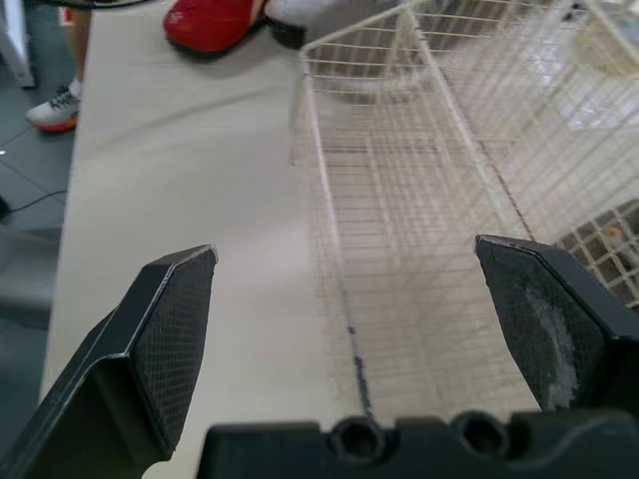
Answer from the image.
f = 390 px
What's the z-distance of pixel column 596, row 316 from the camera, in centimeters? approximately 6.0 cm
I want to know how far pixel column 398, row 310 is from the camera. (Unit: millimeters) approximately 288 mm
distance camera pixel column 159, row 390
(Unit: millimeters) approximately 66 mm
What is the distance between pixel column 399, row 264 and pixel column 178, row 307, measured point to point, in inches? approximately 9.8 in
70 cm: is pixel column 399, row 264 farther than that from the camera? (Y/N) N
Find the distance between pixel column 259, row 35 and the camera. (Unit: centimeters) approximately 42.1 cm
